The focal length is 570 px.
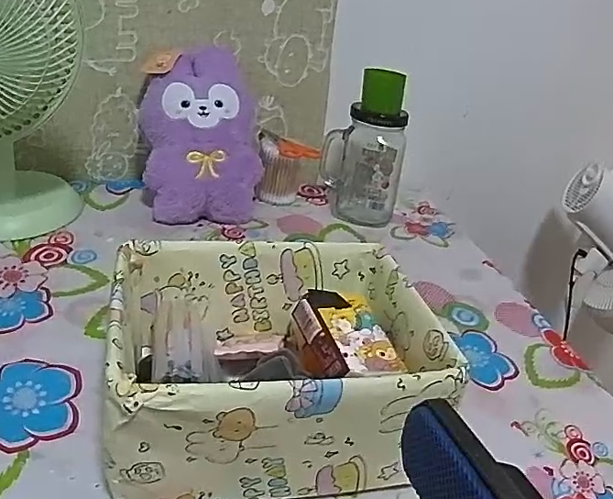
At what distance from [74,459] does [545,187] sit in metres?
0.89

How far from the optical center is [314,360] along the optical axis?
1.113 ft

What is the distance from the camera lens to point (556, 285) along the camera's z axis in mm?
1061

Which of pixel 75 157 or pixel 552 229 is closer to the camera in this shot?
pixel 75 157

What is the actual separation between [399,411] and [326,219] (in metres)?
0.42

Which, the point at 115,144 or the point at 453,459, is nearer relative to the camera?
the point at 453,459

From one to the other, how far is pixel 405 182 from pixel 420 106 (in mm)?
117

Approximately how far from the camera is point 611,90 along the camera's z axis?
0.90 meters

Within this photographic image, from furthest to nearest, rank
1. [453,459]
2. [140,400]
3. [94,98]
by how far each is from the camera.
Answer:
1. [94,98]
2. [140,400]
3. [453,459]

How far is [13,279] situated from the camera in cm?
47.7

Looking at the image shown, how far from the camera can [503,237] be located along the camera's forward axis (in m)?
0.96

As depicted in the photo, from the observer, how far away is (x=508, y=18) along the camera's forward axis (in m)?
0.79

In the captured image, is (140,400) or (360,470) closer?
(140,400)

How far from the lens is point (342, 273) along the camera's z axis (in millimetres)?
421

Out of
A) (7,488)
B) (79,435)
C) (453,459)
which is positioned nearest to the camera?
(453,459)

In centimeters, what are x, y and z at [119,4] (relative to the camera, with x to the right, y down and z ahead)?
(-22.2, -30.9, 63.0)

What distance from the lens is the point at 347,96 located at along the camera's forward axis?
0.77 m

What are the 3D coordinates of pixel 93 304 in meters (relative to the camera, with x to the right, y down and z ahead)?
(-0.184, 0.050, 0.465)

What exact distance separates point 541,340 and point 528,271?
53.4 centimetres

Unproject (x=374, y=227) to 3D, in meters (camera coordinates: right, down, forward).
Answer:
(0.085, -0.026, 0.701)

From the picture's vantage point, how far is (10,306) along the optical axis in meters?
0.44

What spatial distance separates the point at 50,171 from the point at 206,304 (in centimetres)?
43.0

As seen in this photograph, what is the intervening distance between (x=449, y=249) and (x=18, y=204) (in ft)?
1.67
